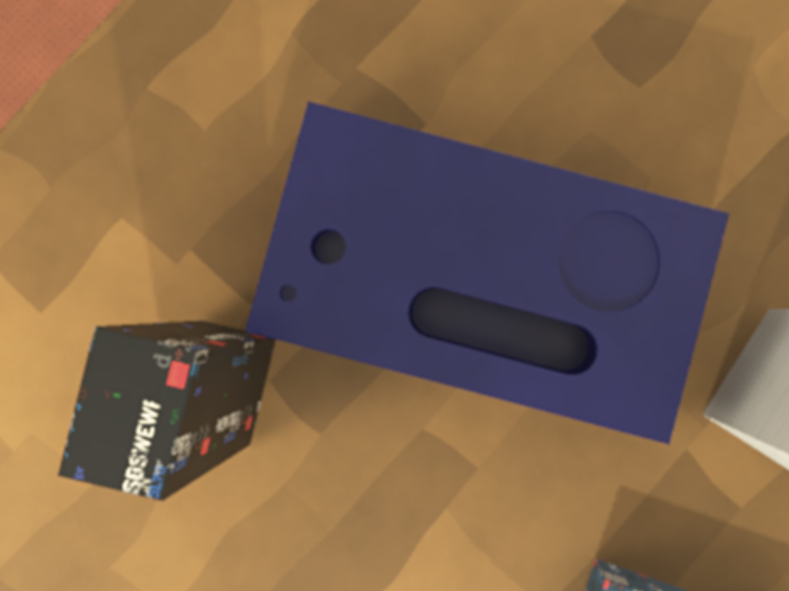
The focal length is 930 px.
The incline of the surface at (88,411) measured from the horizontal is 0°.
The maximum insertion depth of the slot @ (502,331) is 3 cm.
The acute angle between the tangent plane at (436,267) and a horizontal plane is 0°.
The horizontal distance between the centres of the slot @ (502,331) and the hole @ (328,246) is 9 cm.
